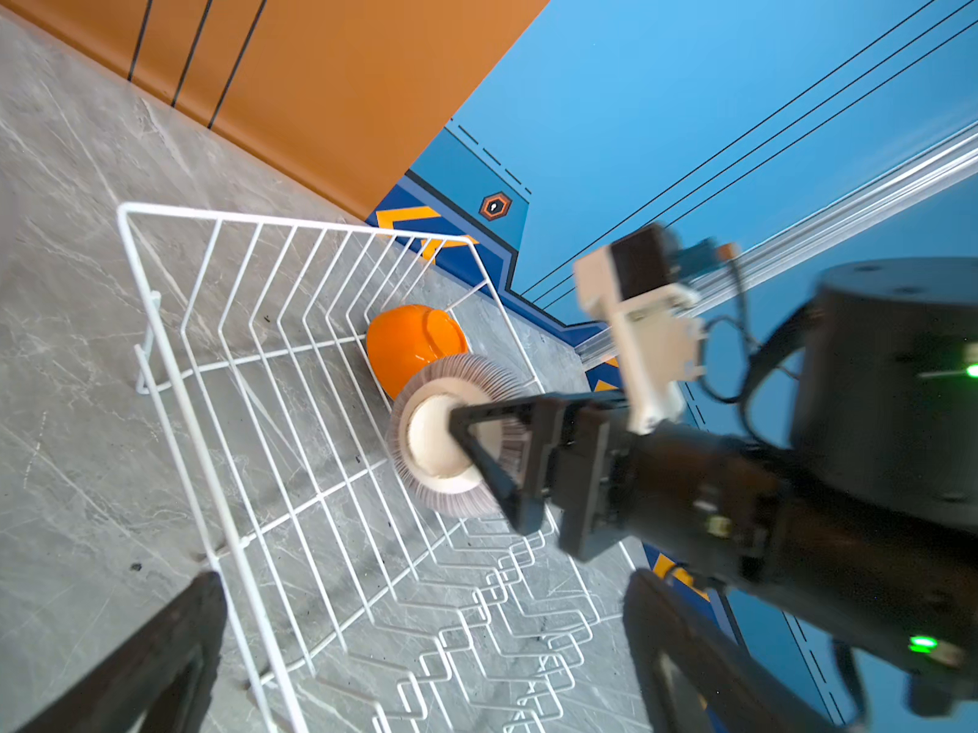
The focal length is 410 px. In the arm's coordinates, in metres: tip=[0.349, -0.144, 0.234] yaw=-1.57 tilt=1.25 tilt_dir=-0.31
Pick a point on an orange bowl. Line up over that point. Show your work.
Orange bowl: pixel (412, 334)
Going straight down, the gripper lands at: (145, 662)
Gap right in the image ≈ 0.120 m
Gap up in the image ≈ 0.242 m
Image right, in the arm's axes = (cos(yaw), sin(yaw)) = (cos(-1.57), sin(-1.57)) = (0.001, -1.000)
Image up, in the arm's axes = (-sin(yaw), cos(yaw)) = (1.000, 0.001)
Move = gap right * image right + gap up * image up = 0.120 * (0.001, -1.000) + 0.242 * (1.000, 0.001) = (0.242, -0.120) m
Target = tip + move = (0.349, -0.144) + (0.242, -0.120) = (0.591, -0.264) m
Length of the move = sqrt(0.242^2 + (-0.120)^2) = 0.270 m
Lined up already (within 0.02 m)? 0.270 >= 0.02, so no
